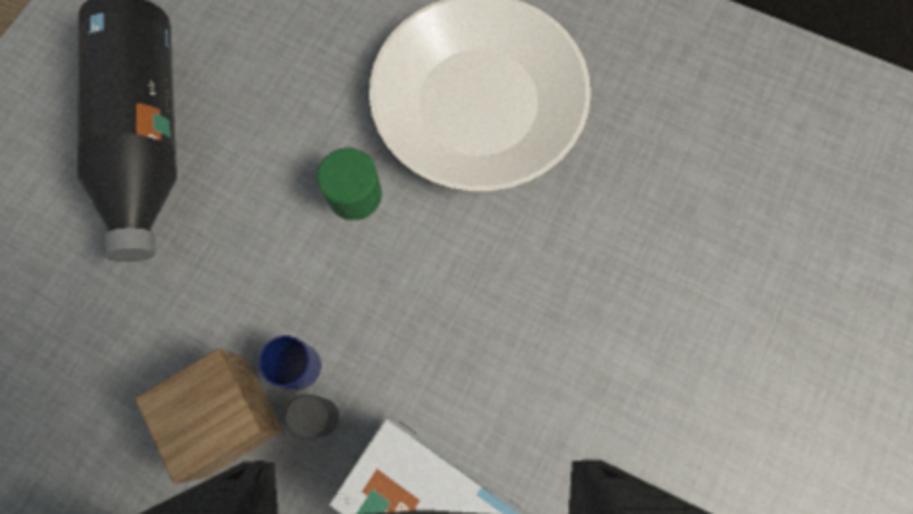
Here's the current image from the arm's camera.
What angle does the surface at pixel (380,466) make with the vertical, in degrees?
90°

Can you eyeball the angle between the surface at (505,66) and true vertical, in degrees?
88°

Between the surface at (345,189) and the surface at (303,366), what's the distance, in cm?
12 centimeters

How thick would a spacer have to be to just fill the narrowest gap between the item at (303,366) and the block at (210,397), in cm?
1 centimeter

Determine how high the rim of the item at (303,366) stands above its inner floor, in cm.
3 centimeters

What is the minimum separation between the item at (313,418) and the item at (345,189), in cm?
12 centimeters

